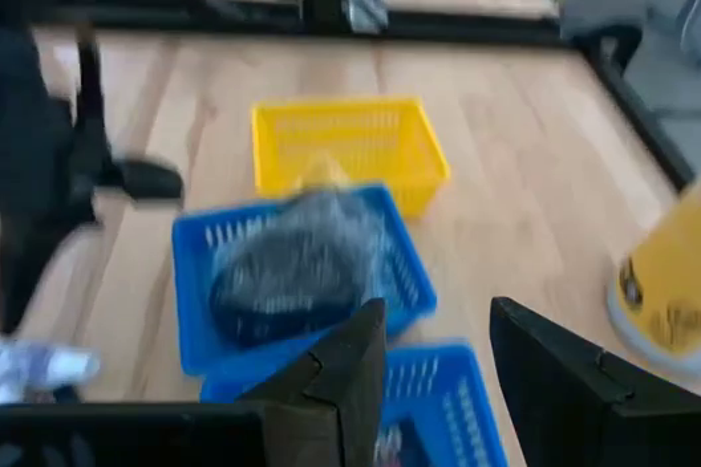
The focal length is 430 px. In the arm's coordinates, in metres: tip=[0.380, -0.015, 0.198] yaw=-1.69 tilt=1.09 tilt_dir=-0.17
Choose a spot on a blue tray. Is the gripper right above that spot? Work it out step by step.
Blue tray: at (209, 230)
Where the gripper would land: below the picture
Offset right in the picture ≈ -0.126 m
Offset up in the picture ≈ 0.142 m
Picture right, in the arm's axes = (cos(yaw), sin(yaw)) = (cos(-1.69), sin(-1.69)) = (-0.119, -0.993)
Picture up, in the arm's axes = (-sin(yaw), cos(yaw)) = (0.993, -0.119)
Move = offset right * picture right + offset up * picture up = -0.126 * (-0.119, -0.993) + 0.142 * (0.993, -0.119) = (0.156, 0.108) m
Goal = tip + move = (0.380, -0.015) + (0.156, 0.108) = (0.536, 0.093) m
Distance to move = sqrt(0.156^2 + 0.108^2) = 0.190 m
Lined up (within 0.02 m)? 0.190 >= 0.02, so no
